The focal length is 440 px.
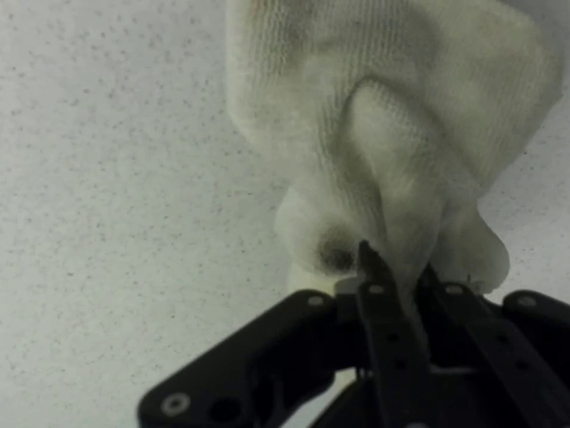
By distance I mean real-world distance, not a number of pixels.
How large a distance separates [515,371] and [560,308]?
0.132ft

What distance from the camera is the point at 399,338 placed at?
96 mm

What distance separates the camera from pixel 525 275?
326 mm

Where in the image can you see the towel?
(293, 107)

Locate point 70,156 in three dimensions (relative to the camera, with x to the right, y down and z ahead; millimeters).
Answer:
(-99, -26, 206)

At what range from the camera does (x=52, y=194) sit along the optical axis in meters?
0.217

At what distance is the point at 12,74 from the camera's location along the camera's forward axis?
18.0 cm

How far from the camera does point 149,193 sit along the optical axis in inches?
8.87

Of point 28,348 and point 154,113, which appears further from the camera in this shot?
point 28,348

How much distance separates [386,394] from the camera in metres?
0.078

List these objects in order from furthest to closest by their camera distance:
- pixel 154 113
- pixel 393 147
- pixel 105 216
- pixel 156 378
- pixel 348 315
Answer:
pixel 156 378 > pixel 105 216 > pixel 154 113 > pixel 393 147 > pixel 348 315

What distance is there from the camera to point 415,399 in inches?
2.98

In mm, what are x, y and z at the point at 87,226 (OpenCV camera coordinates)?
(-102, 6, 231)

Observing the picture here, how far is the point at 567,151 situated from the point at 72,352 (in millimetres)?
334

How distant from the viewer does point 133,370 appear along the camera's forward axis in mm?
310

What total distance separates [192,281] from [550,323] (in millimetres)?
203

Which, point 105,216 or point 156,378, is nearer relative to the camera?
point 105,216

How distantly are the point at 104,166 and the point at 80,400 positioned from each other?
0.201 metres
